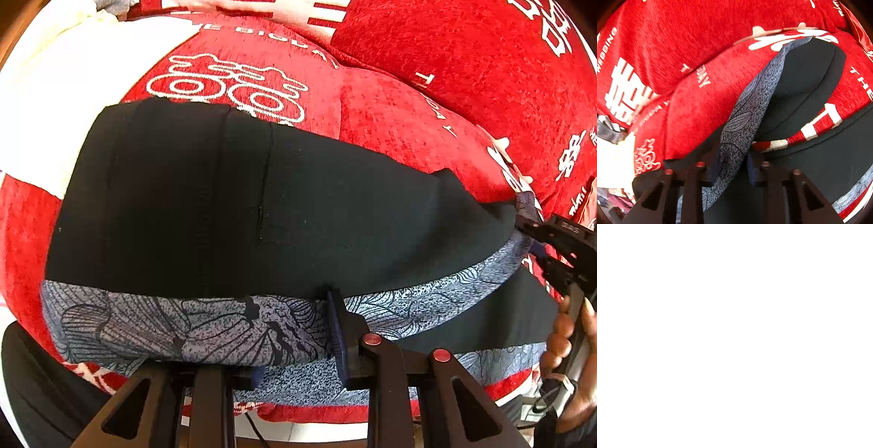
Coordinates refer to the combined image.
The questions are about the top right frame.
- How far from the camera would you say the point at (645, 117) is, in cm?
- Depth: 35.8 cm.
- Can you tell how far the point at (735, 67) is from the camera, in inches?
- I'd estimate 9.6 in.
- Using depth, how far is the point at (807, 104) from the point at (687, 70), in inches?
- Just about 14.0 in.
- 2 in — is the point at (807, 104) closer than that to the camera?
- Nope.
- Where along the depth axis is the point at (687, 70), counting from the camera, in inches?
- The depth is 12.5 in.
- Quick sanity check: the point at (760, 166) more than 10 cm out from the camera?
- Nope.
